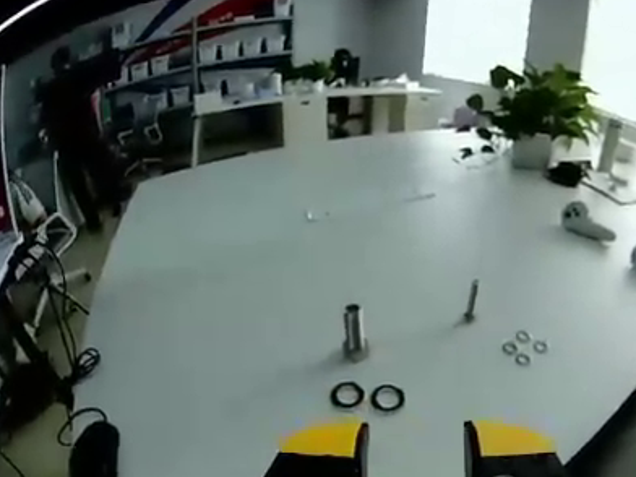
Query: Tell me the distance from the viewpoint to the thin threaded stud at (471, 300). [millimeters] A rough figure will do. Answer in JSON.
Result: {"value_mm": 364}
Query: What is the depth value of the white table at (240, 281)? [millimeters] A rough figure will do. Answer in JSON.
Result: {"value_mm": 504}
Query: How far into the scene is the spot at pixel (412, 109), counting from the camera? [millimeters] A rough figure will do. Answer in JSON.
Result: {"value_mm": 3246}
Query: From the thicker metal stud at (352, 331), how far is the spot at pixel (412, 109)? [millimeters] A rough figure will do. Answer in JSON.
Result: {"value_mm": 3356}
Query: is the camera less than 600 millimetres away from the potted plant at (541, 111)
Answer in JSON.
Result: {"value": false}
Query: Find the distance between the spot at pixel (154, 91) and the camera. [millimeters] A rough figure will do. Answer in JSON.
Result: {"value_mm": 4438}
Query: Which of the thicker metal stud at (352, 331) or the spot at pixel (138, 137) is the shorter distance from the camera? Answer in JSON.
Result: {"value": "thicker metal stud at (352, 331)"}
